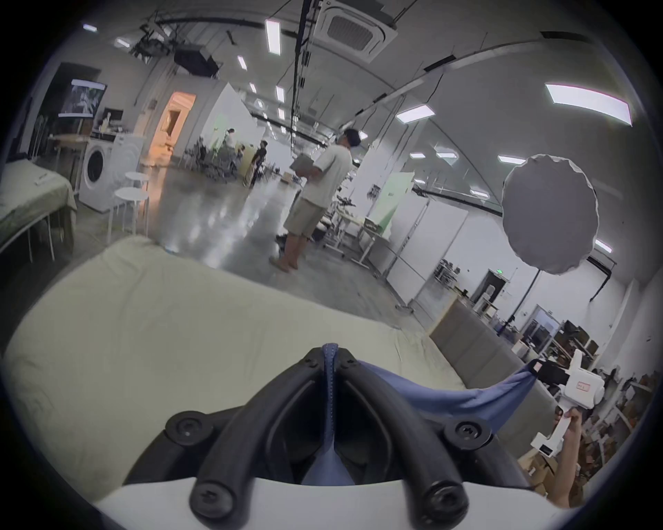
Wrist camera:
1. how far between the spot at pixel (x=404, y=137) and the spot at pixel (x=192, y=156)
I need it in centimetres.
640.5 cm or so.
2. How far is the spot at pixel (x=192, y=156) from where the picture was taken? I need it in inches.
About 162.7 in from the camera.
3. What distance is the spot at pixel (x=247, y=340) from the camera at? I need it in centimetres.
About 58.4 cm from the camera.
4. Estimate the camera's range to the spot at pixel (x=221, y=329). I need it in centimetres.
The depth is 56.0 cm.
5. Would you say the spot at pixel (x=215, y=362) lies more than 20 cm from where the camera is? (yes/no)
yes
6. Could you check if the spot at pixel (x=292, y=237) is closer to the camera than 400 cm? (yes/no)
yes
